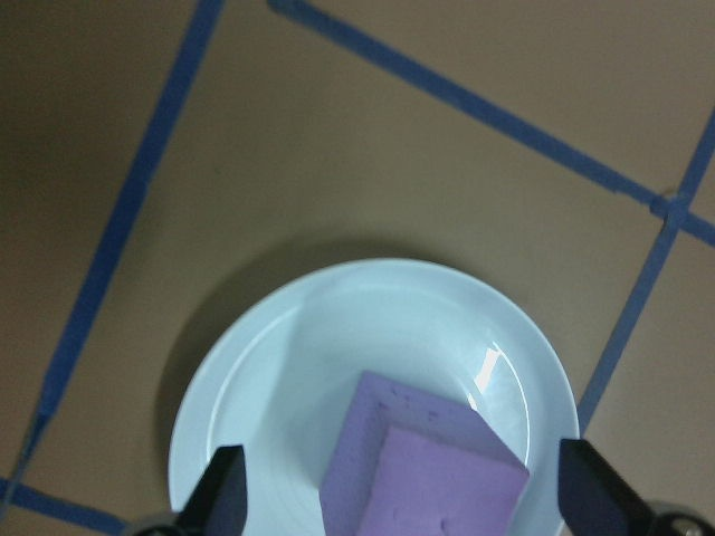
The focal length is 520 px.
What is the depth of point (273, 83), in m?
0.225
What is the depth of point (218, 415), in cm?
23.1
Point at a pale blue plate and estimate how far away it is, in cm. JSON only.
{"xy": [257, 367], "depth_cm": 23.3}
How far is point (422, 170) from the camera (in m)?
0.241
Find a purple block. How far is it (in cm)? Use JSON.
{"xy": [429, 468], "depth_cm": 18.5}
